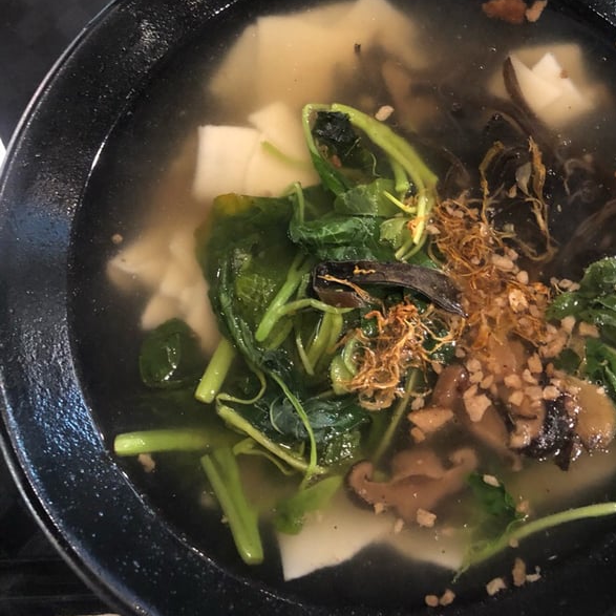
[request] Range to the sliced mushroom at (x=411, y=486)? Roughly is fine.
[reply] The z-distance from the camera to the sliced mushroom at (x=411, y=486) is 32cm.
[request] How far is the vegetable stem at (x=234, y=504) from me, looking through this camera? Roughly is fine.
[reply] The scene depth at the vegetable stem at (x=234, y=504) is 32cm.
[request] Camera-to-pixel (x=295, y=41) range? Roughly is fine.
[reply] Pixel (x=295, y=41) lies at roughly 37cm from the camera.
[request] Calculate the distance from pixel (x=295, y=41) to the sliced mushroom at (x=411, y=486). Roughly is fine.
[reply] The distance separating pixel (x=295, y=41) and the sliced mushroom at (x=411, y=486) is roughly 15cm.
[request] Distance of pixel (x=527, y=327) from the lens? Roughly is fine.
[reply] The camera is separated from pixel (x=527, y=327) by 33cm.
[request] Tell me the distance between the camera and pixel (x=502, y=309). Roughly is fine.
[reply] The z-distance from the camera to pixel (x=502, y=309) is 33cm.
